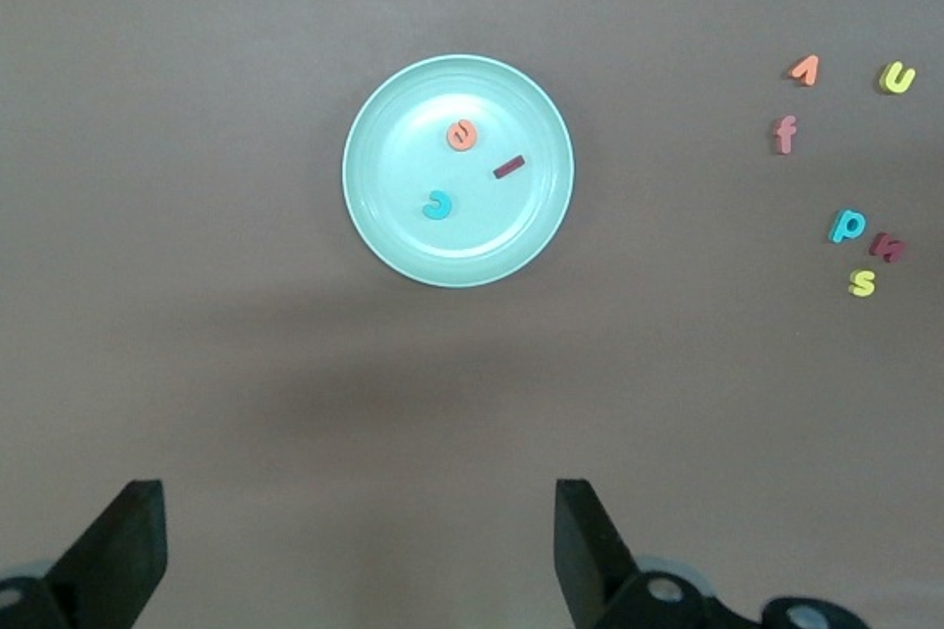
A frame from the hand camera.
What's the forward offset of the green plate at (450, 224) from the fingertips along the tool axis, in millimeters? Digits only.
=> 430
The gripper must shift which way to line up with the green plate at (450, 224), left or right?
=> right
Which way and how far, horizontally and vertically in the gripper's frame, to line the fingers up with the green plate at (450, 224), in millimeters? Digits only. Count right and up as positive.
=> [51, 43]
